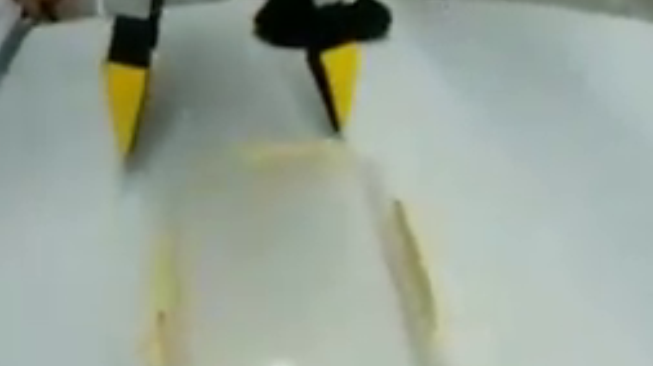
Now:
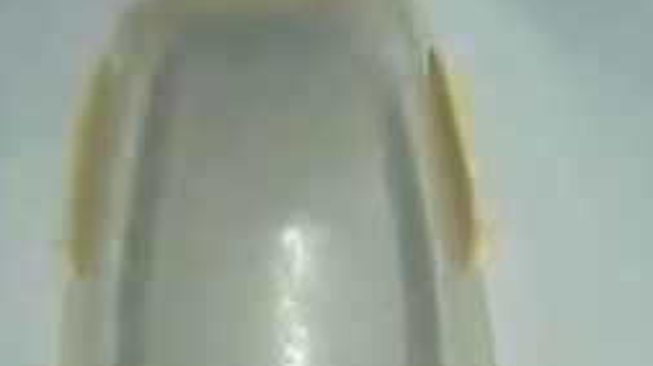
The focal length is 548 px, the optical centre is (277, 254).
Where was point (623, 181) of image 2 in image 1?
[592, 250]
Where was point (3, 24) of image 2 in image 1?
[7, 153]
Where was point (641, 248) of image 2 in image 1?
[618, 303]
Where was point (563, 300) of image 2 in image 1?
[559, 356]
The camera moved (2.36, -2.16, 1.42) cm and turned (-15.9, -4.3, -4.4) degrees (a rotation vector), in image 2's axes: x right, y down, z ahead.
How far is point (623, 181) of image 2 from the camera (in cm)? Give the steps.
Match in image 1: (592, 250)
Lens distortion: too large to triangulate
Estimated depth ≈ 20.9 cm
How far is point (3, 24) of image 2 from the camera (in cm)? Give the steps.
Match in image 1: (7, 153)
Lens distortion: too large to triangulate
Estimated depth ≈ 26.5 cm
